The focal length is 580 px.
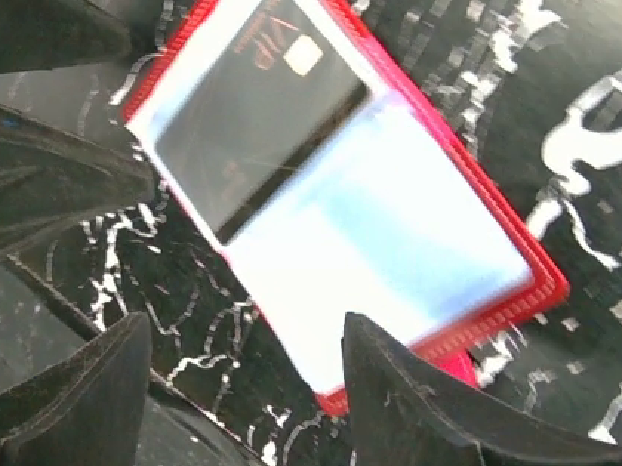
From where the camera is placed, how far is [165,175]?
239 mm

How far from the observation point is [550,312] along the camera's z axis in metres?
0.19

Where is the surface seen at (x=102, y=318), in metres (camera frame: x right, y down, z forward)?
(-0.110, 0.045, 0.296)

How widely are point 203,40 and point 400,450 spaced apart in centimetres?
17.5

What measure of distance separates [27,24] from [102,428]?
0.18 m

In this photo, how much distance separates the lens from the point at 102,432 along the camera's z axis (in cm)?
9.3

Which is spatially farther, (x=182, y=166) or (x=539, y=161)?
(x=182, y=166)

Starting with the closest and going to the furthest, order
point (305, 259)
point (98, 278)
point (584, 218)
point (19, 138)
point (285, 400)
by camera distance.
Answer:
point (19, 138) < point (584, 218) < point (305, 259) < point (285, 400) < point (98, 278)

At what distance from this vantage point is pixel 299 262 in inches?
8.47

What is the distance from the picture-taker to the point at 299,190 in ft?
0.69

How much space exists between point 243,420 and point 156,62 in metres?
0.16

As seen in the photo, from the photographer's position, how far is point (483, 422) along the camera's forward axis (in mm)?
82

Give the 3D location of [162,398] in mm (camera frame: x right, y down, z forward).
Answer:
(-78, 86, 294)

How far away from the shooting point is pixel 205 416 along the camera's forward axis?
280mm

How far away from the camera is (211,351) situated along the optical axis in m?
0.26

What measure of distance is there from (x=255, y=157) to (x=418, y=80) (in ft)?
0.21

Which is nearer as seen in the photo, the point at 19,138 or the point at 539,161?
the point at 19,138

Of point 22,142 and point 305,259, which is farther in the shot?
point 305,259

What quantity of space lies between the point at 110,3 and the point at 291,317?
0.15m

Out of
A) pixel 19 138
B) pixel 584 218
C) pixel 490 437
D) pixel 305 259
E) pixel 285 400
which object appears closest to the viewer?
pixel 490 437

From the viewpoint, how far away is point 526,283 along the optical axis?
0.18 meters

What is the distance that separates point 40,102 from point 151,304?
11.6cm

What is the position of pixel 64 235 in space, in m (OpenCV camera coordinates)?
(-0.130, 0.001, 0.295)
